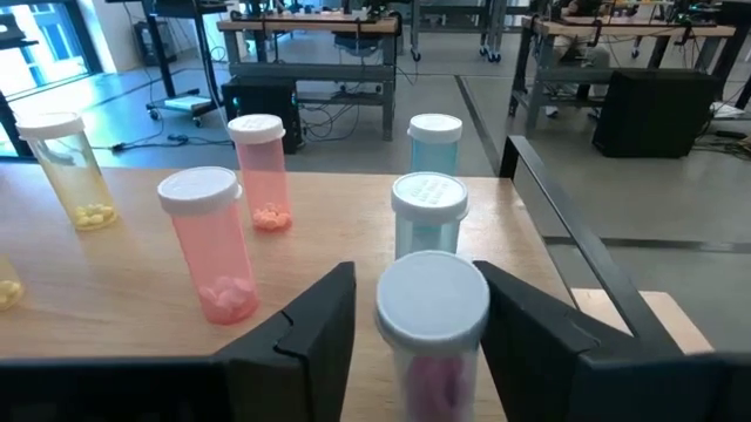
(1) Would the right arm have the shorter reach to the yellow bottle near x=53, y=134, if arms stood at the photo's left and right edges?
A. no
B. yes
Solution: A
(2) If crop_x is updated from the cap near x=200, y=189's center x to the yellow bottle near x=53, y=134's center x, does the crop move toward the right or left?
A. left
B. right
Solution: A
